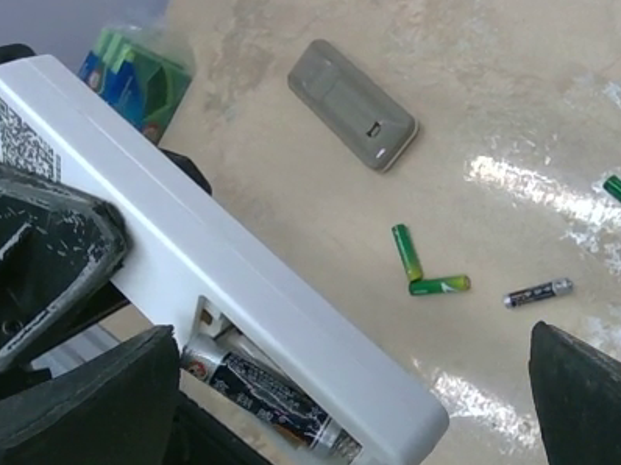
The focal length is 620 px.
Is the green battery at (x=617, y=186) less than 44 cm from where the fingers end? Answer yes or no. Yes.
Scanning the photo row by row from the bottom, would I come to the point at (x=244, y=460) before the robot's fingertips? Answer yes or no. Yes.
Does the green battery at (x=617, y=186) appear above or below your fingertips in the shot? Above.
